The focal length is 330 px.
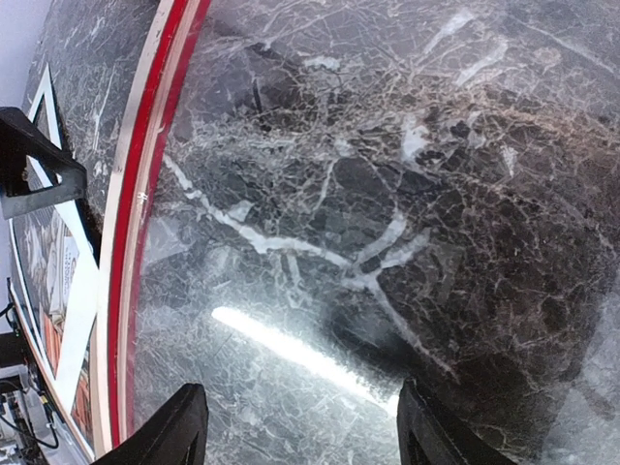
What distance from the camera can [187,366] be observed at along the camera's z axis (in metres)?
0.16

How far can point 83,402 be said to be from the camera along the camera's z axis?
26.3cm

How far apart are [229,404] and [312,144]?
127 mm

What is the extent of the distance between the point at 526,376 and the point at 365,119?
99 mm

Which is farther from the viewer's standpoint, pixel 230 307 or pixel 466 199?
pixel 230 307

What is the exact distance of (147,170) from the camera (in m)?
0.17

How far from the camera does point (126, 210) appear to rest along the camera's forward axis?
0.16m

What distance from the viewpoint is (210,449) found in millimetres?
159

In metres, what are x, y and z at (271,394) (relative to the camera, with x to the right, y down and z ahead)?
(-0.013, 0.070, 0.132)

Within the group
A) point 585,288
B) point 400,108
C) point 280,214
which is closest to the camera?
point 585,288

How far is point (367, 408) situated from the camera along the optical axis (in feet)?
0.36

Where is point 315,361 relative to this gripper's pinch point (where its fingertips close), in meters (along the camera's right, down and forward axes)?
(0.005, -0.003, 0.026)

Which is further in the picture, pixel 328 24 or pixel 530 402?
pixel 328 24

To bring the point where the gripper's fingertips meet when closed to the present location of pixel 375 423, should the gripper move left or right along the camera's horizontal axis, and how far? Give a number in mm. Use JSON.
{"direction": "right", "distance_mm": 27}

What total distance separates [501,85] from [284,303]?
4.27 inches

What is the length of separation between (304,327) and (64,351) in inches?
12.48

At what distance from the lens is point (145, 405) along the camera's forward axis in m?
0.19

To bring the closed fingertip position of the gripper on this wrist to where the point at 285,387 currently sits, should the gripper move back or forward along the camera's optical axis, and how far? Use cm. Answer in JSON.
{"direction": "forward", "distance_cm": 3.5}

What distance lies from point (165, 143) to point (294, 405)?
14.5 cm

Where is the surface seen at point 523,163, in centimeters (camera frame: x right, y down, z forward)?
(6.5, -2.0, 8.0)

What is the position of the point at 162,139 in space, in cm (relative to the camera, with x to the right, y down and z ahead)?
(-7.5, -5.1, 16.3)

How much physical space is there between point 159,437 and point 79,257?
0.22 m

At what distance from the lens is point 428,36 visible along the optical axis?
92 millimetres

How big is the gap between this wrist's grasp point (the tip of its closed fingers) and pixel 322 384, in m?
0.03

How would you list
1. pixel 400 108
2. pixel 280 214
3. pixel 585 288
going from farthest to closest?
pixel 280 214 > pixel 400 108 > pixel 585 288

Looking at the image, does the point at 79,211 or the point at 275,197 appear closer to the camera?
the point at 275,197

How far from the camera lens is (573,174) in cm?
7.2
